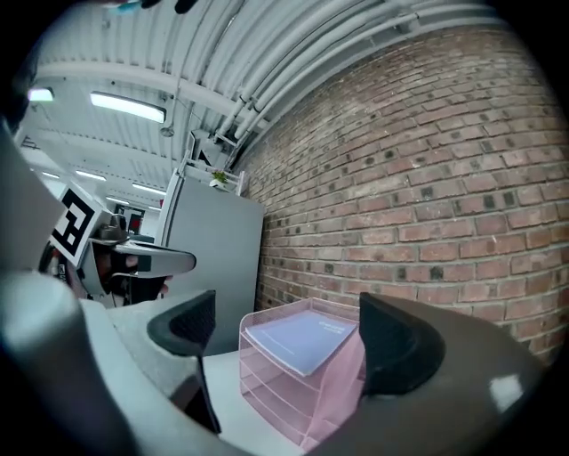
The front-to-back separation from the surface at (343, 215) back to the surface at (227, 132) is 0.92 meters.
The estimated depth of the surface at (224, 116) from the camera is 1.46 meters.
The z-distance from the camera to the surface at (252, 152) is 1.57 meters.
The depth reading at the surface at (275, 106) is 1.19 meters.
